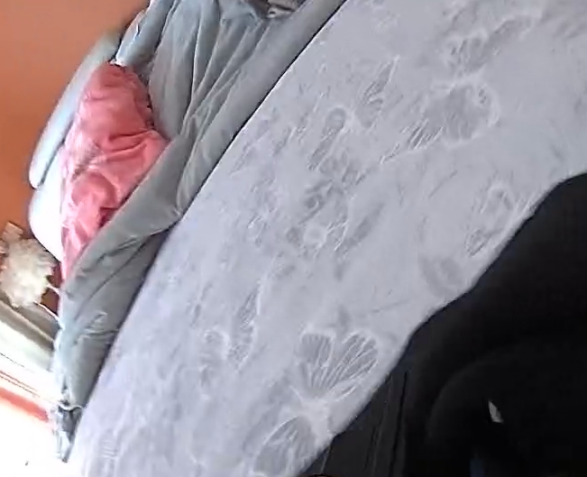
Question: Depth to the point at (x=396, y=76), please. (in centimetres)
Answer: Around 53.6 cm

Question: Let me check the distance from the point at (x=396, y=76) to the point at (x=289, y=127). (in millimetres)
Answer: Around 277 mm

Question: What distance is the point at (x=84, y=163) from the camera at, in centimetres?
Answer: Around 135.7 cm

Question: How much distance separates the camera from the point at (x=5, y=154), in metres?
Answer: Around 2.107 m

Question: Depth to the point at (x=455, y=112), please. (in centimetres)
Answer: Around 38.3 cm

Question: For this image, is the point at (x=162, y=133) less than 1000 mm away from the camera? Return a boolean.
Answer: False

